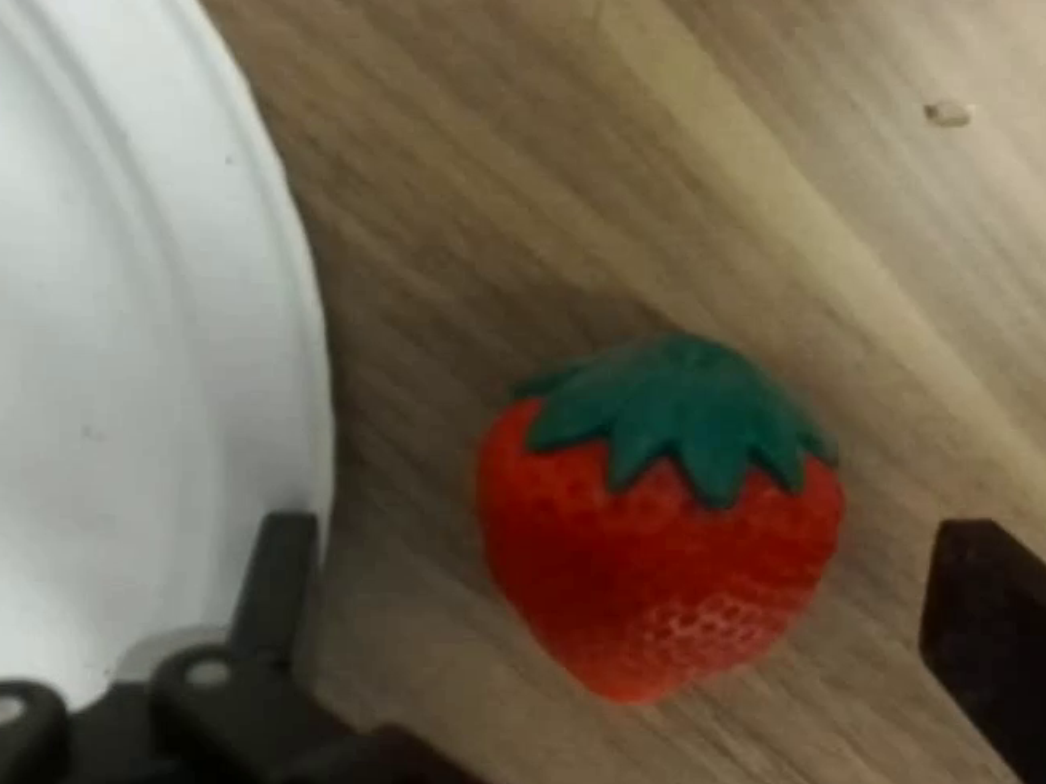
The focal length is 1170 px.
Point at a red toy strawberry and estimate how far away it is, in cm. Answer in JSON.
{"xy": [655, 478], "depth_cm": 13.8}
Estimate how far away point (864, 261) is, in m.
0.166
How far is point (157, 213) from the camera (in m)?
0.154
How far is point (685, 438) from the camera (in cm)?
13.9
